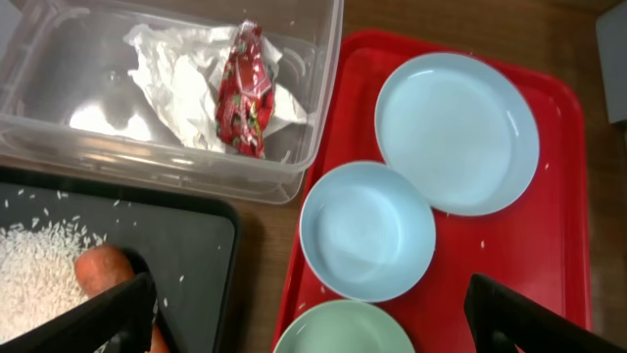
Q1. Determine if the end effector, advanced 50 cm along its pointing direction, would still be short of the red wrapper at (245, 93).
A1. no

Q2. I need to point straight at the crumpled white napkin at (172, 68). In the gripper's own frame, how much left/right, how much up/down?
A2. 13.1 cm to the left and 3.4 cm up

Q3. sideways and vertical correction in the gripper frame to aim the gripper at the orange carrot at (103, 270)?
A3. 16.8 cm to the left and 10.5 cm down

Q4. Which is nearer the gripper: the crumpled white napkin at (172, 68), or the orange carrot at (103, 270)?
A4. the orange carrot

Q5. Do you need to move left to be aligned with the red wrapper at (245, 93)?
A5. yes

